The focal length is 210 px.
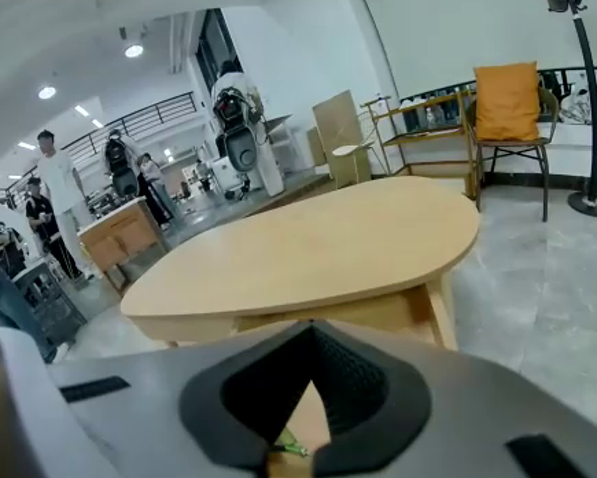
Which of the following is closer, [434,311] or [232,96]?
[434,311]

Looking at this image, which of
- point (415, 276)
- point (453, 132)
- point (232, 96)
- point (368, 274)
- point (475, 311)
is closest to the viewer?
point (415, 276)

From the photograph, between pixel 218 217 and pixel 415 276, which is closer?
pixel 415 276

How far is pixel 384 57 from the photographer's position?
1.354 metres

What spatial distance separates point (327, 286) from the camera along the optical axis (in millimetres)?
309

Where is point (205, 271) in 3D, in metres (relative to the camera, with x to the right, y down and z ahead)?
(-0.241, 0.086, 0.519)

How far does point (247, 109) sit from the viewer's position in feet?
5.607

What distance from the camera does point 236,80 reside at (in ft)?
5.604

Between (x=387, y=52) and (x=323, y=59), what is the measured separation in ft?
2.184

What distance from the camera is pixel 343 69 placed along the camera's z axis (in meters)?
1.568

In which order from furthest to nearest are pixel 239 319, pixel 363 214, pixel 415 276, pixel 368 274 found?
pixel 363 214 → pixel 239 319 → pixel 368 274 → pixel 415 276

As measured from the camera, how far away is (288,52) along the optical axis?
192.5cm

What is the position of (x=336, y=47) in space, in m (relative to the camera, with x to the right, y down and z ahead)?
(0.335, -1.780, 1.461)

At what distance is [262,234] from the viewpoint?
59.9 centimetres

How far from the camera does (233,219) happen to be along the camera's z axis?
6.732 feet

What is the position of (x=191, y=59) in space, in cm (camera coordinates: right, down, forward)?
(-339.5, -535.4, 469.3)

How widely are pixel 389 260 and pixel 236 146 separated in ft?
6.341

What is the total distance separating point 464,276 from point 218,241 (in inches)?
38.47

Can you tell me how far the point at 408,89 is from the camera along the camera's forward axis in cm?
139.5

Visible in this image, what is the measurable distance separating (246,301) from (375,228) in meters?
0.279

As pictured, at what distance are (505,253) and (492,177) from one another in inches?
32.07

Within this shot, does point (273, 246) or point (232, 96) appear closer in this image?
point (273, 246)

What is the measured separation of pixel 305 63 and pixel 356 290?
2558 millimetres
